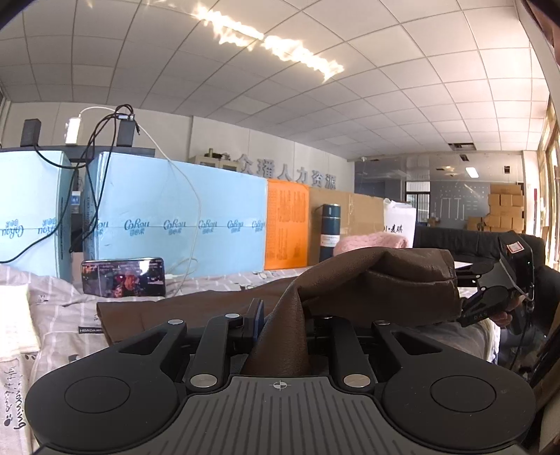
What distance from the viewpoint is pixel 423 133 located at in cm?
393.2

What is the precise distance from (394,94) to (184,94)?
2858mm

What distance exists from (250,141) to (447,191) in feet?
16.610

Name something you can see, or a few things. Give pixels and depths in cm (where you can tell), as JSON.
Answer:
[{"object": "phone", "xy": [122, 278], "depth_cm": 39.5}, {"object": "brown leather-like garment", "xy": [385, 280]}]

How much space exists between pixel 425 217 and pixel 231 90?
18.170 ft

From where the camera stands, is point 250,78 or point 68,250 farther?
point 250,78

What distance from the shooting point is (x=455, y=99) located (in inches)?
98.02

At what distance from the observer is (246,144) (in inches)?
181.50

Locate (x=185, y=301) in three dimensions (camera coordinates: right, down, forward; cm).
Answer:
(-15.0, 9.5, 38.3)

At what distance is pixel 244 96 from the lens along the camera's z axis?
3260 millimetres

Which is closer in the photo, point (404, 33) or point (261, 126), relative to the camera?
point (404, 33)

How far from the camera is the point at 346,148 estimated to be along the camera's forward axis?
5630mm

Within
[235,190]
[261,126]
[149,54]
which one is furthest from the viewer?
[261,126]

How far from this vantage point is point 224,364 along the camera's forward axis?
2.66 inches

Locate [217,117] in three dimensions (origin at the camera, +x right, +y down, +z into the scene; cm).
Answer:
(-108.5, -211.1, 403.3)

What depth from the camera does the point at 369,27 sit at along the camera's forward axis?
1.626m

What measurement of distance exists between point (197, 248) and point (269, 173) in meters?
4.674

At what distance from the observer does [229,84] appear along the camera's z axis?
2.896 meters
